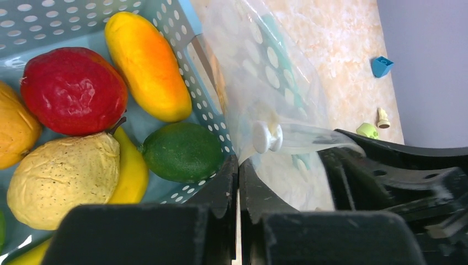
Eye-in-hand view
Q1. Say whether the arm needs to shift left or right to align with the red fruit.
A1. Left

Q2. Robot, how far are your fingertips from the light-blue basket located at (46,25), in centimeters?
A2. 20.0cm

